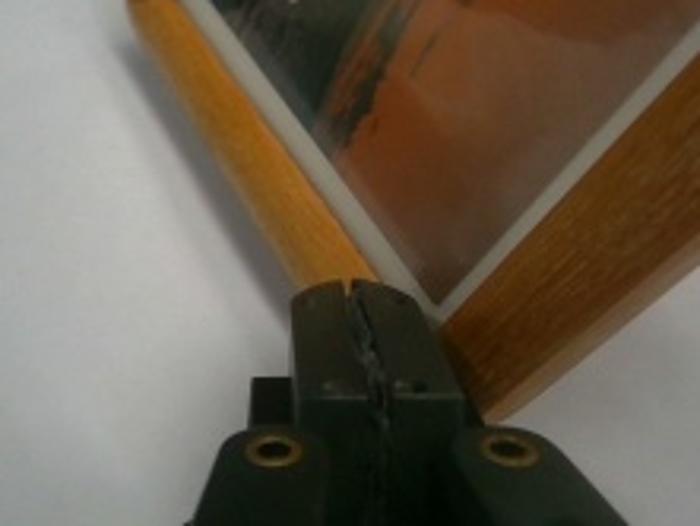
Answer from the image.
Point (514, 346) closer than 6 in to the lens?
Yes
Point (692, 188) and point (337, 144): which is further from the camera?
point (337, 144)
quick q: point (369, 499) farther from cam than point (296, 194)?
No
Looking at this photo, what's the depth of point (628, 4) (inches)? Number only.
3.3
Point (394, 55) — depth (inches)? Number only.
3.7
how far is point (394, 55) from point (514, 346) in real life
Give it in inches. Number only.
1.6
